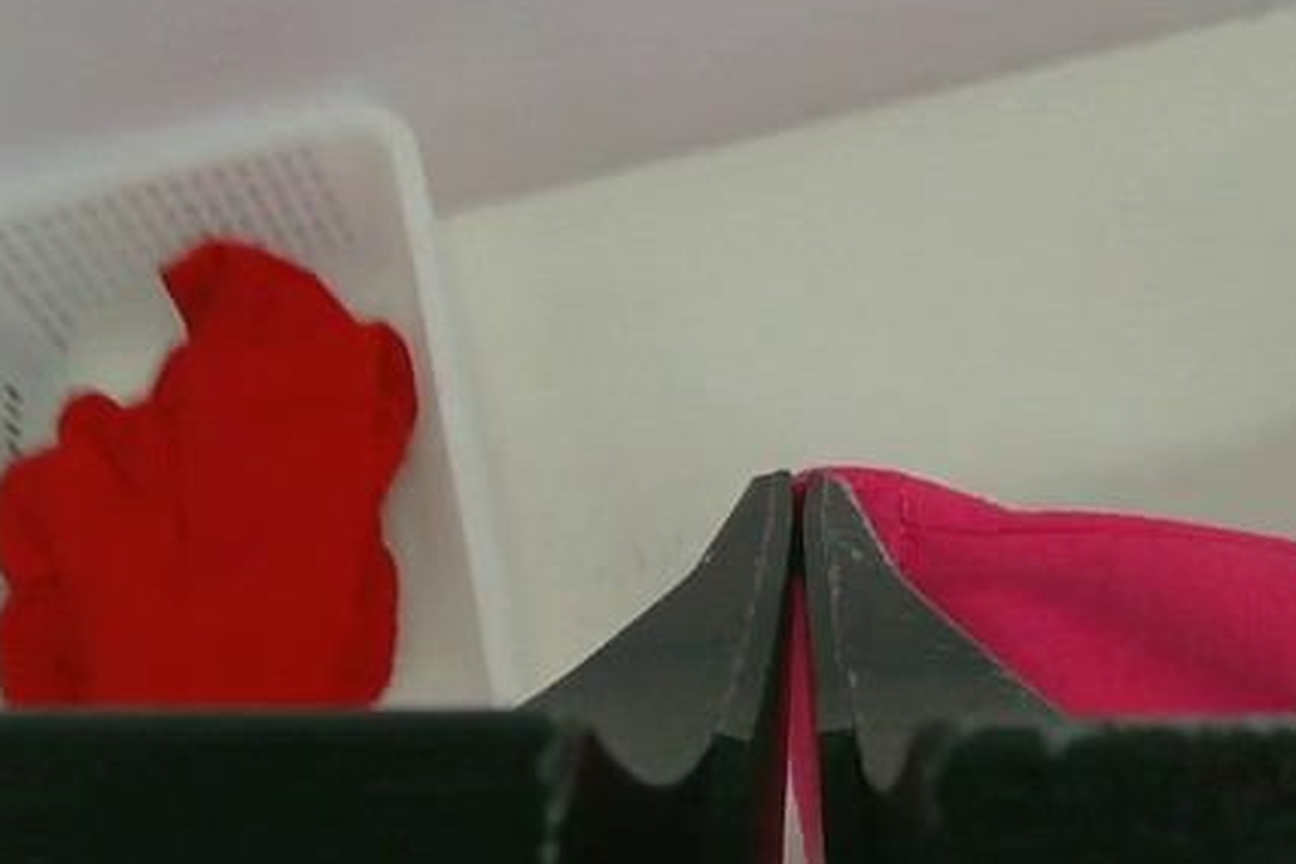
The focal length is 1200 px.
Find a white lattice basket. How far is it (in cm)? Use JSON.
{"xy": [16, 299], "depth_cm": 57.9}
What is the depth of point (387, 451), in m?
0.544
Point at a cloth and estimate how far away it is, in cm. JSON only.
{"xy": [190, 558], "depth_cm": 49.3}
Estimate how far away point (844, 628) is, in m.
0.094
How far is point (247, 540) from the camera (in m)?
0.498
